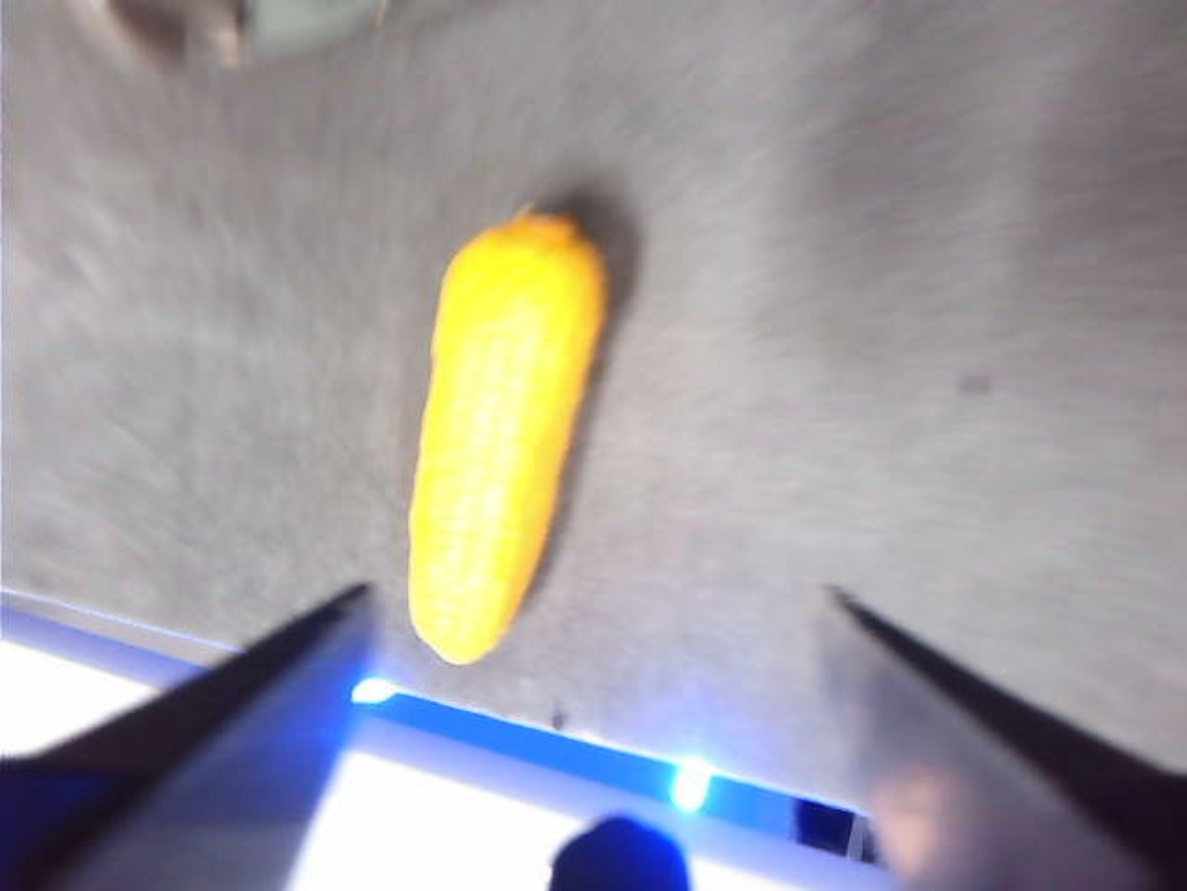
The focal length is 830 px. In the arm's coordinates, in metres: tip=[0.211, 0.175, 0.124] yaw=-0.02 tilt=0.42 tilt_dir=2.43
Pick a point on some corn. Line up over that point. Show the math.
Corn: at (503, 437)
Going straight down, the gripper lands at: (737, 489)
Error right in the image ≈ -0.058 m
Error up in the image ≈ 0.016 m
Image right, in the arm's axes = (cos(yaw), sin(yaw)) = (cos(-0.02), sin(-0.02)) = (1.000, -0.020)
Image up, in the arm's axes = (-sin(yaw), cos(yaw)) = (0.020, 1.000)
Move = error right × image right + error up × image up = -0.058 × (1.000, -0.020) + 0.016 × (0.020, 1.000) = (-0.058, 0.017) m
Goal = tip + move = (0.211, 0.175) + (-0.058, 0.017) = (0.153, 0.192) m
Distance to move = √((-0.058)² + 0.017²) = 0.060 m
Already lined up (within 0.02 m)? 0.060 ≥ 0.02, so no
